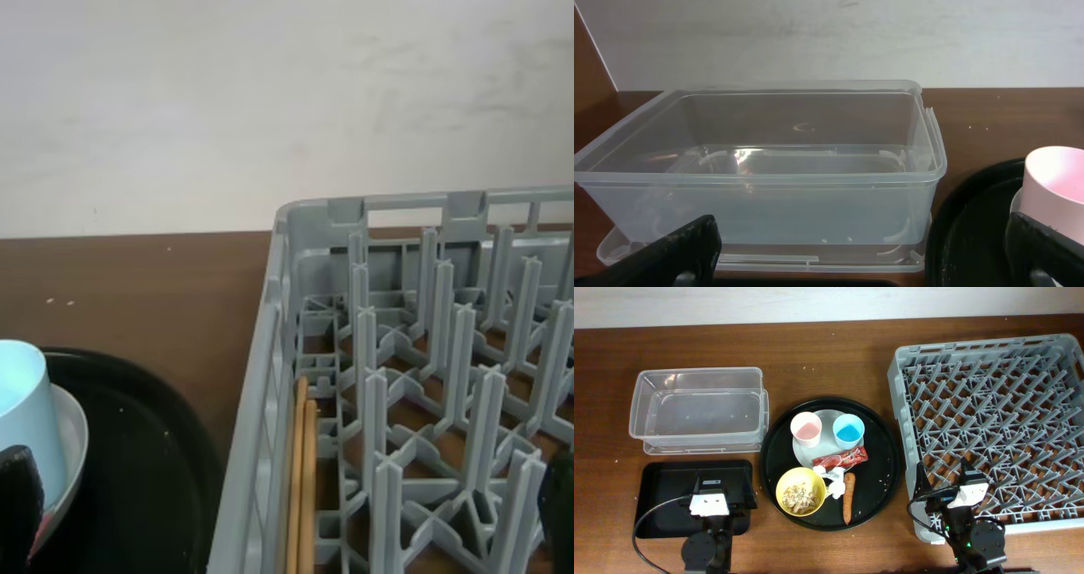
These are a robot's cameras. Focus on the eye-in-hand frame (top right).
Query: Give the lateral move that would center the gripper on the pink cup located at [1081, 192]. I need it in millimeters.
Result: About 194 millimeters right.
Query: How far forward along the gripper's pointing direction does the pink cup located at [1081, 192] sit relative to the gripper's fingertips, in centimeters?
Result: Roughly 13.6 centimeters.
